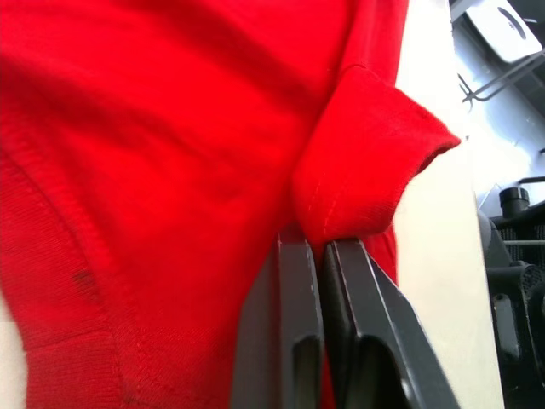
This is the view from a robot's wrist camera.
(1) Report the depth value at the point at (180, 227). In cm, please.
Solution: 9.5 cm
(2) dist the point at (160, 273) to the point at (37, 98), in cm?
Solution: 5.8 cm
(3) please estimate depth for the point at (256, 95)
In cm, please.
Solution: 13.1 cm
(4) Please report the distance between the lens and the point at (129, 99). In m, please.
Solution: 0.102 m
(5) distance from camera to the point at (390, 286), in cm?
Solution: 6.6 cm
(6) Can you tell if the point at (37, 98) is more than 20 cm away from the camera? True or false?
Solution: false
